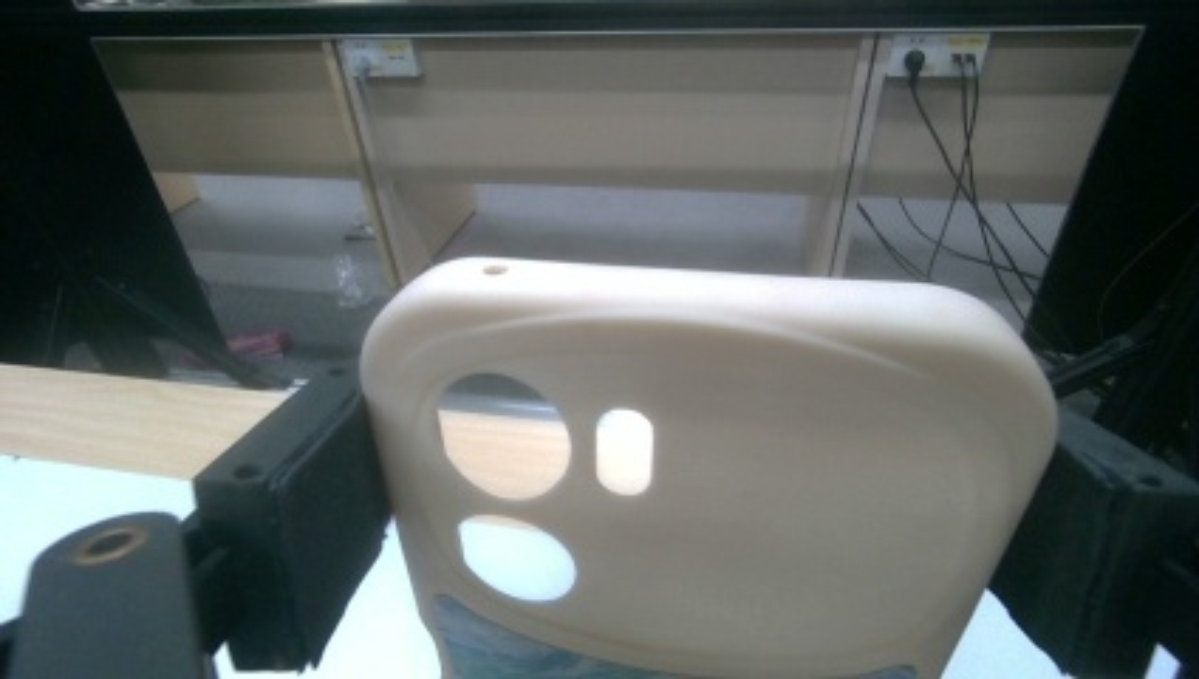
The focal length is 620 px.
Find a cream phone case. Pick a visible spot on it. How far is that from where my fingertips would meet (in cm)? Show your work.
Where the fingertips would meet: at (648, 376), depth ≈ 11.2 cm
Cream phone case: at (708, 468), depth ≈ 7.4 cm
Forward = object depth - fingertip depth = 7.4 - 11.2 = -3.8 cm
Right of the fingertips ≈ 0.4 cm
Down from the fingertips ≈ 0.9 cm
Total distance = √(forward² + right² + down²) = √((-3.8)² + 0.4² + 0.9²) = 3.9 cm
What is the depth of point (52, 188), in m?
1.155
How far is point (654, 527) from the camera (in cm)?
7.9
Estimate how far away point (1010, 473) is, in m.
0.069
